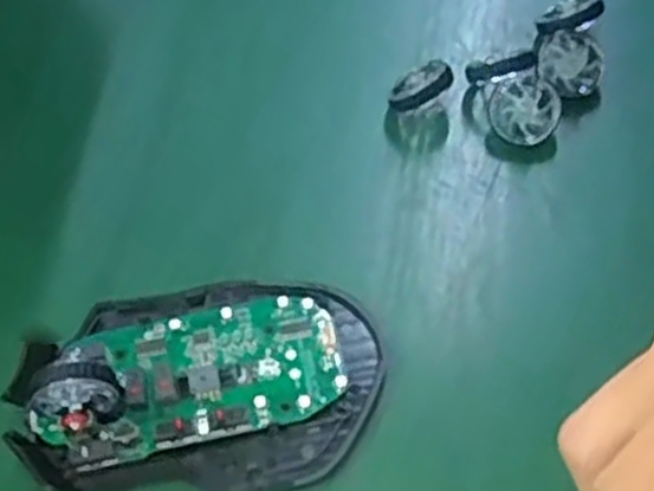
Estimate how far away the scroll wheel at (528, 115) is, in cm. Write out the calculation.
Edges: (524, 73), (524, 148)
Actual span ≈ 2.8 cm
Apparent span = 148 - 73 = 75 px
Focal length ≈ 920 px
Distance from the camera = focal length · actual span / apparent span = 920 · 2.8 / 75 = 34.3 cm
